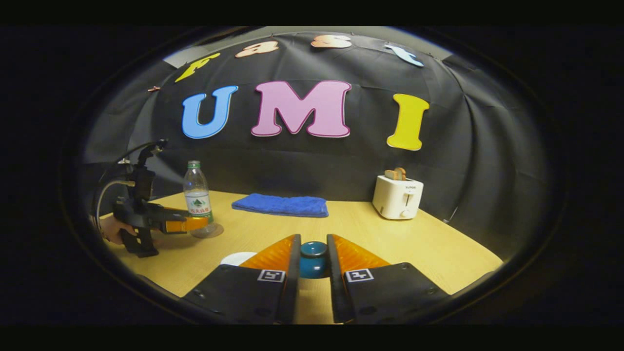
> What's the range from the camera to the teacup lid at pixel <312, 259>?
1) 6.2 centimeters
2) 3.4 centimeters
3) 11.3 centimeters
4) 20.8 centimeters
3) 11.3 centimeters
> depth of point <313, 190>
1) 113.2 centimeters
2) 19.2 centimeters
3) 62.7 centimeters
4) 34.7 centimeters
3) 62.7 centimeters
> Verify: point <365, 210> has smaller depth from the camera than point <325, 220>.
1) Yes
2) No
2) No
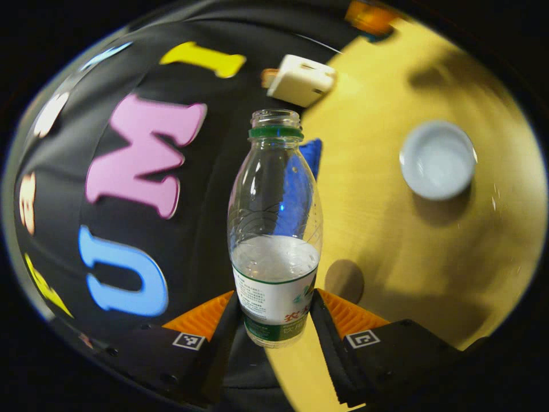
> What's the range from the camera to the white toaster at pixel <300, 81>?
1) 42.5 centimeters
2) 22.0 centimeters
1) 42.5 centimeters
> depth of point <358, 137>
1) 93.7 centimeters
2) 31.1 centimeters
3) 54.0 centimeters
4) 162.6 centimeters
2) 31.1 centimeters
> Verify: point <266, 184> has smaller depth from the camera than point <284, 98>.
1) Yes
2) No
1) Yes
